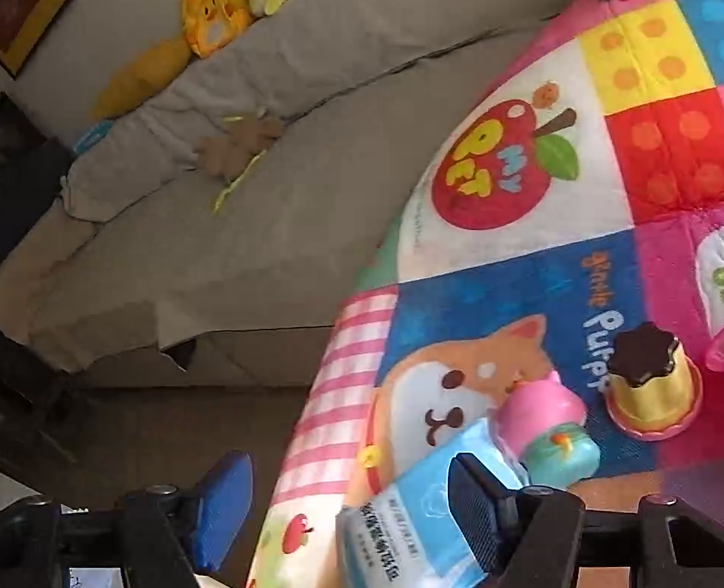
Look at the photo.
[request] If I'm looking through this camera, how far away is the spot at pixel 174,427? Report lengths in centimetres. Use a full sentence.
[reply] From where the picture was taken, the spot at pixel 174,427 is about 155.0 centimetres away.
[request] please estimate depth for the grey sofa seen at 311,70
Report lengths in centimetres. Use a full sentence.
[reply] Looking through the camera, the grey sofa seen at 311,70 is about 132.9 centimetres away.
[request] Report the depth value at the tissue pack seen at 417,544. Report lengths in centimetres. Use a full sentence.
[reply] From where the picture was taken, the tissue pack seen at 417,544 is about 25.0 centimetres away.
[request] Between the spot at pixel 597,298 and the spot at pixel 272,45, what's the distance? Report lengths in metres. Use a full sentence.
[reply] As the crow flies, the spot at pixel 597,298 to the spot at pixel 272,45 is 1.231 metres.
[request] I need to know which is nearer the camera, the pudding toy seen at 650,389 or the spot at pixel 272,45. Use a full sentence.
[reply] Of the pudding toy seen at 650,389 and the spot at pixel 272,45, the one in front from the camera's view is the pudding toy seen at 650,389.
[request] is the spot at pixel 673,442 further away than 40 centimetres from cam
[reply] no
